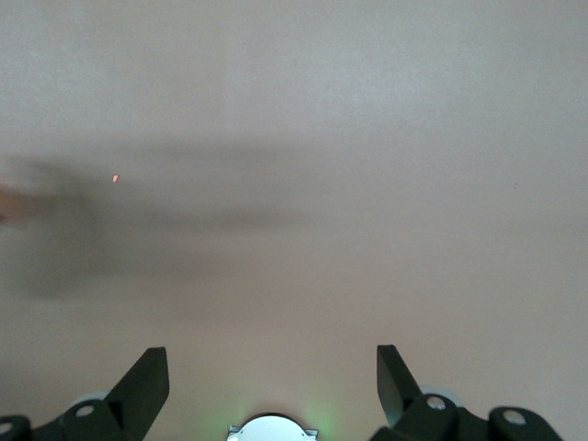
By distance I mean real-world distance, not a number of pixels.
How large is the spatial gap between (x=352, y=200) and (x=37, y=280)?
58.6 cm

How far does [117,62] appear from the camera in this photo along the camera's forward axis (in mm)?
531

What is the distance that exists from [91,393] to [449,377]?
0.720 metres

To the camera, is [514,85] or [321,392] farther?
[321,392]

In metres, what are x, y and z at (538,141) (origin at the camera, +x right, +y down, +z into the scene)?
(0.379, -0.127, 0.550)

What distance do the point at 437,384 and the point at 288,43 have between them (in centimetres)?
67.2

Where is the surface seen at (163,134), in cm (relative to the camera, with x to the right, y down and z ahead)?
(-20.9, -13.8, 56.1)

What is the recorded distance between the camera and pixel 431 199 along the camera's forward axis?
0.583m

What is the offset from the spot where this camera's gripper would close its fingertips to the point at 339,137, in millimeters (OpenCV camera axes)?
(78, -192, 392)

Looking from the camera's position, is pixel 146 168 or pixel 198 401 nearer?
pixel 146 168

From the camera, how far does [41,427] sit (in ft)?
0.346

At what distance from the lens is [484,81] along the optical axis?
0.526m

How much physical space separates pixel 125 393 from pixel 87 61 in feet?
1.883

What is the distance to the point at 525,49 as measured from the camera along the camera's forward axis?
0.512 metres

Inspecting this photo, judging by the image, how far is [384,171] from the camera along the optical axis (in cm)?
57.1

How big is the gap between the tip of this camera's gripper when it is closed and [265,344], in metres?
0.541

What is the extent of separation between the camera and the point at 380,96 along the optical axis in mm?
537

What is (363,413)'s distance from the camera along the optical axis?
0.719 meters

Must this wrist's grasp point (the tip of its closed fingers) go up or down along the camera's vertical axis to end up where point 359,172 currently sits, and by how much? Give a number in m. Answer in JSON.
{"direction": "up", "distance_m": 0.140}

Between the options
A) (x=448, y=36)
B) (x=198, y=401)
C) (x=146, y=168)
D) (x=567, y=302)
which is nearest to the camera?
(x=448, y=36)

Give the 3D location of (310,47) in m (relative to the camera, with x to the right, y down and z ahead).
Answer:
(0.020, -0.256, 0.519)

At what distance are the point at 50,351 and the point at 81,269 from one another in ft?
0.659

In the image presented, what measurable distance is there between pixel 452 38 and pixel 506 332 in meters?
0.519

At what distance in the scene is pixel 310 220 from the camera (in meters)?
0.598

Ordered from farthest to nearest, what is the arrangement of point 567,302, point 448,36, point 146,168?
point 567,302 > point 146,168 > point 448,36

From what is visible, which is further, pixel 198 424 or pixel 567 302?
pixel 198 424

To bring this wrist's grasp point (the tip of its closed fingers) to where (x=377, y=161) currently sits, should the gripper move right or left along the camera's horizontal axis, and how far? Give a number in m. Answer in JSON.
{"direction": "right", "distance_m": 0.139}
